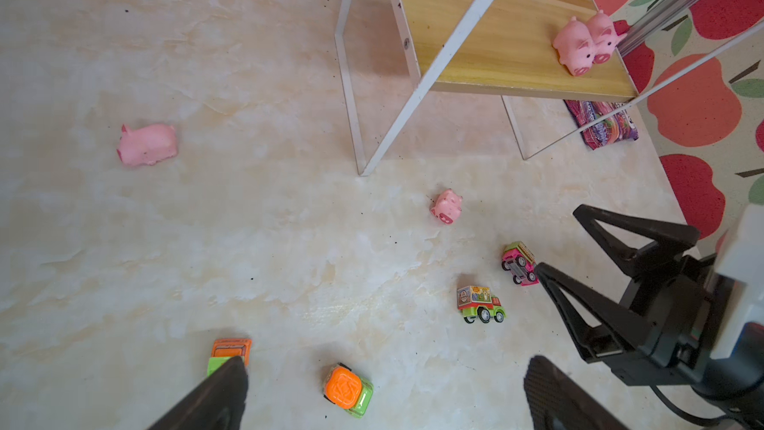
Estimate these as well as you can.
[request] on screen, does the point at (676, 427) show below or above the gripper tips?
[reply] below
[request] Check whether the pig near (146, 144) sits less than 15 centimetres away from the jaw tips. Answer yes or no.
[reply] no
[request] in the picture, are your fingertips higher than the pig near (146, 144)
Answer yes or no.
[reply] no
